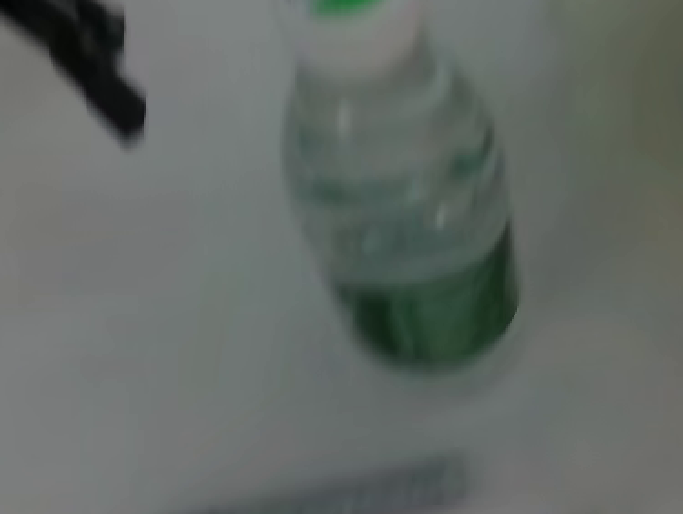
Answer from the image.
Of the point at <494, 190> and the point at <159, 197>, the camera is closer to the point at <494, 190>.
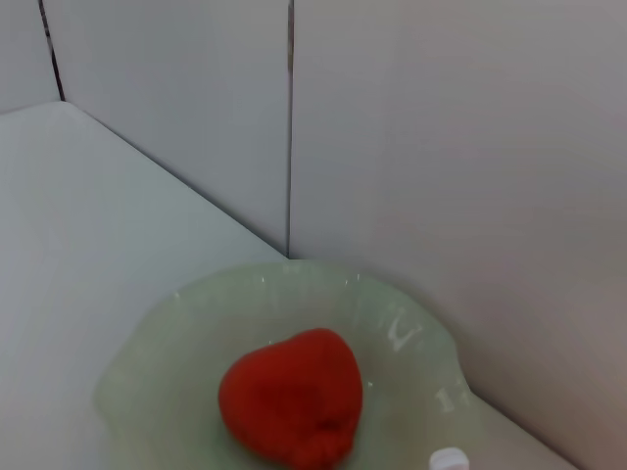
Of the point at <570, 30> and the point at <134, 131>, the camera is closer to the point at <570, 30>.
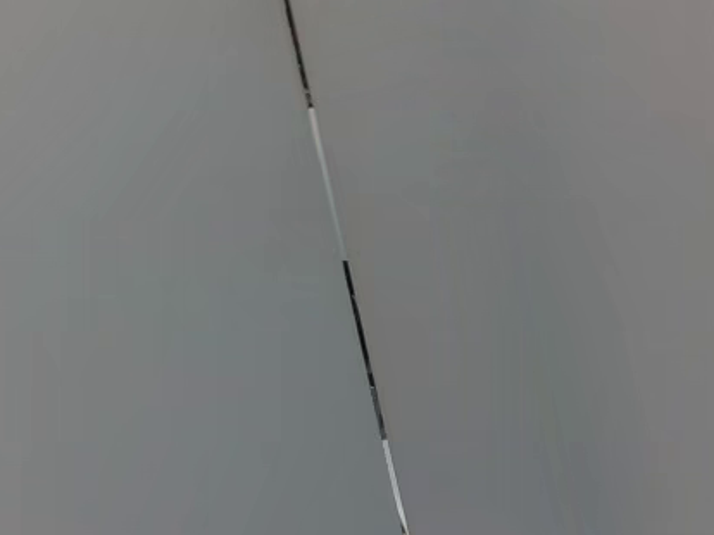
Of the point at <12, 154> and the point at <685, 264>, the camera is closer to the point at <685, 264>.
